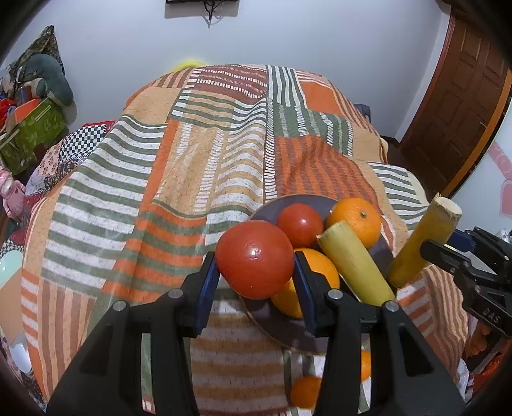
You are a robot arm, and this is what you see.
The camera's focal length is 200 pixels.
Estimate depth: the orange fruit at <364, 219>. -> 18.5 centimetres
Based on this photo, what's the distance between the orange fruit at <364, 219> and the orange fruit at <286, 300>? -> 11.7 centimetres
